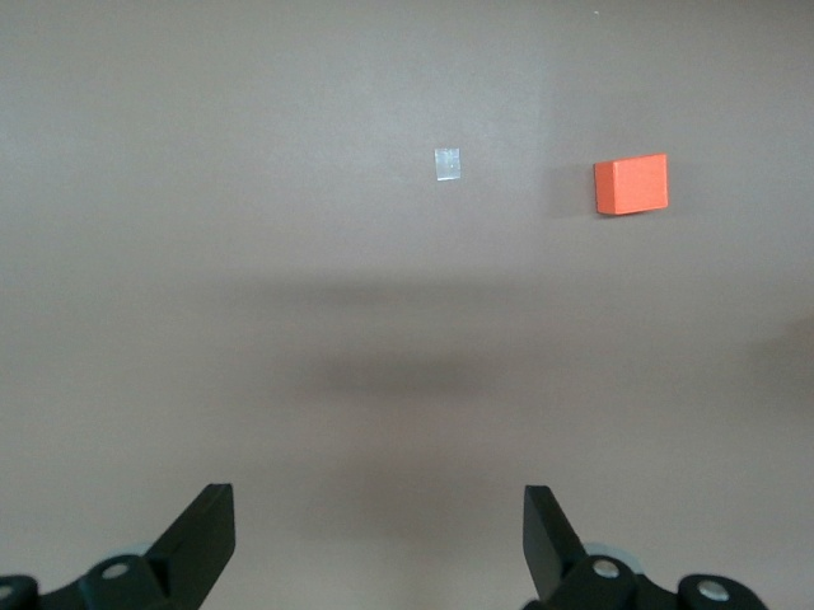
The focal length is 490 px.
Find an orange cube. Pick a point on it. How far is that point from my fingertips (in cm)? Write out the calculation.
Where the fingertips would meet: at (380, 496), depth ≈ 16.4 cm
Orange cube: at (631, 184), depth ≈ 45.0 cm
Ahead = object depth - fingertip depth = 45.0 - 16.4 = 28.6 cm
Right of the fingertips ≈ 21.3 cm
Down from the fingertips ≈ -17.8 cm
Straight-line distance = √(ahead² + right² + down²) = √(28.6² + 21.3² + (-17.8)²) = 39.9 cm
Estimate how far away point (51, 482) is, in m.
0.569
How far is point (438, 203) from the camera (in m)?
0.501
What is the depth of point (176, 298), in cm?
52.2
